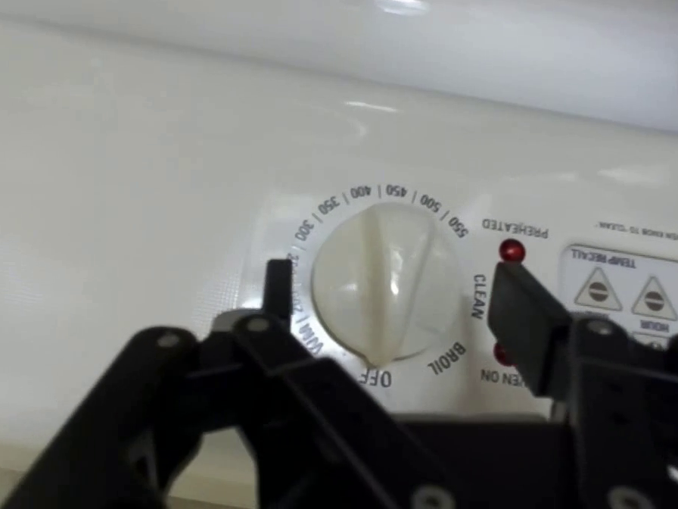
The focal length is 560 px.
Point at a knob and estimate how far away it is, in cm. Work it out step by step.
Pixel: (387, 290)
Endpoints: (361, 212), (411, 354)
Size in pixels = √((411 - 361)² + (354 - 212)²) = 151 px
Actual size ≈ 5.1 cm
Distance = focal length · actual size / size in pixels = 560 · 5.1 / 151 = 18.9 cm
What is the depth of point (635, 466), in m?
0.075
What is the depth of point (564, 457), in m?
0.087
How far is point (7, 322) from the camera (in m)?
0.185
